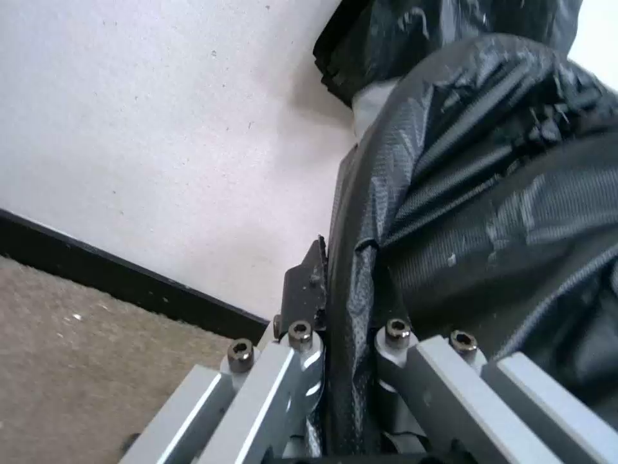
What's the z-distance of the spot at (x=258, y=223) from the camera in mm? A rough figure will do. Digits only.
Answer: 522
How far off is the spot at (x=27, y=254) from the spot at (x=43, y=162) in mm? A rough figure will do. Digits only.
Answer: 107
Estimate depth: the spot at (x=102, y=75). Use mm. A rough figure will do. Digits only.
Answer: 375
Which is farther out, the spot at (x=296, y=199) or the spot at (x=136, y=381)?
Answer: spot at (x=296, y=199)
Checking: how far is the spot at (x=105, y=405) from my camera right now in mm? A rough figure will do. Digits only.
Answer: 394
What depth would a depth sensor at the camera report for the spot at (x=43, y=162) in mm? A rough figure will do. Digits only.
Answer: 396
